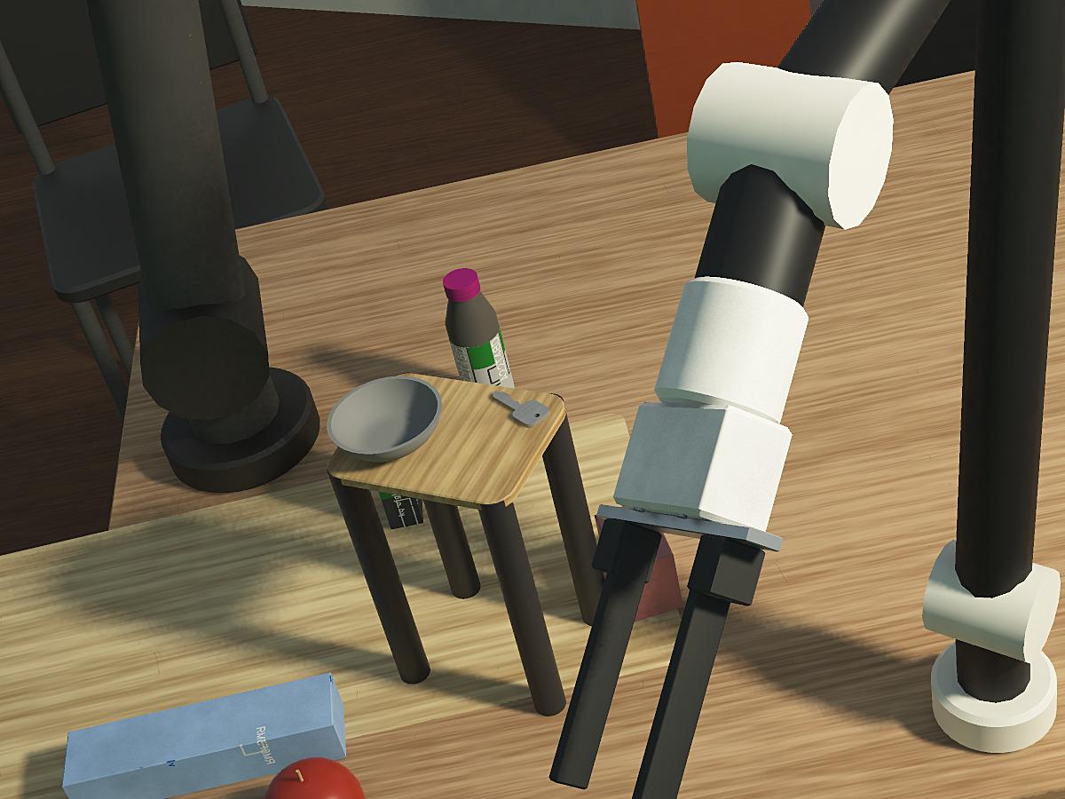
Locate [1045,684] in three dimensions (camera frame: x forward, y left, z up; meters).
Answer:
(1.128, -0.341, -0.190)

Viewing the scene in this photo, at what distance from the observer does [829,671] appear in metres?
1.216

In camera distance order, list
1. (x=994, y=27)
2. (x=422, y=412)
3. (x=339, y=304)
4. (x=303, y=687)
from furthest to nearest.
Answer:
(x=339, y=304) → (x=303, y=687) → (x=422, y=412) → (x=994, y=27)

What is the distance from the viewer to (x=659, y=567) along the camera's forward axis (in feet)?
4.123

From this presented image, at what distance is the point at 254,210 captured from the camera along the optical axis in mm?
2648

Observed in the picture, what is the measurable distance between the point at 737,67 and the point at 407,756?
2.167ft

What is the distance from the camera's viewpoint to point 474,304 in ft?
4.704

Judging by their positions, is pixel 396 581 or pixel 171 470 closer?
pixel 396 581

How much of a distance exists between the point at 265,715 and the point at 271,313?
564mm

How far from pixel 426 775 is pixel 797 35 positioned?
6.814ft

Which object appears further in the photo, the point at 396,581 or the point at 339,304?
the point at 339,304

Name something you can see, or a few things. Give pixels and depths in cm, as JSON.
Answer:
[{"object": "key", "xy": [524, 411], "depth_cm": 115.7}, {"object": "bottle", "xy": [475, 331], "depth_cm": 144.0}]

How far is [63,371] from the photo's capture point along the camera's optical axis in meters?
3.227

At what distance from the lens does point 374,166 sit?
3595 mm

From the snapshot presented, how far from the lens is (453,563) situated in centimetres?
131.3

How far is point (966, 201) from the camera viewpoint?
63.76 inches

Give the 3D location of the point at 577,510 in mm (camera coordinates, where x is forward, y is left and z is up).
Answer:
(1215, -32, -80)

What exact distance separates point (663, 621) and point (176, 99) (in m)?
0.541
